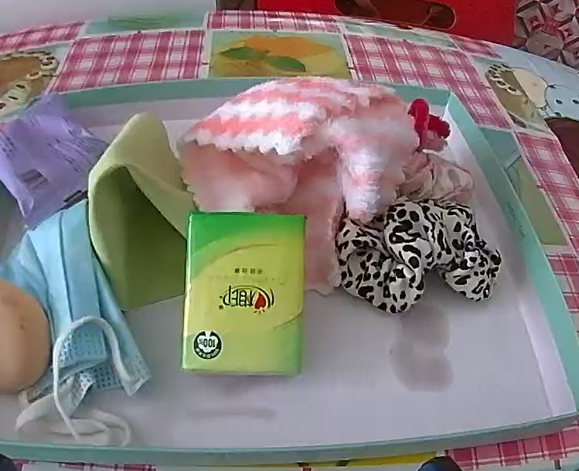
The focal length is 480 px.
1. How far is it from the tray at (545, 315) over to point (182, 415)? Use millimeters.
182 mm
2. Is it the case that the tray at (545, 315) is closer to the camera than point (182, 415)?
No
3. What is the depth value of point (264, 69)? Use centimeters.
36.0 cm
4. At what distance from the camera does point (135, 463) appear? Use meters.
0.166 m
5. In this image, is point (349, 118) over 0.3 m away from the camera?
No
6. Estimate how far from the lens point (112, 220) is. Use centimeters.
18.4 cm
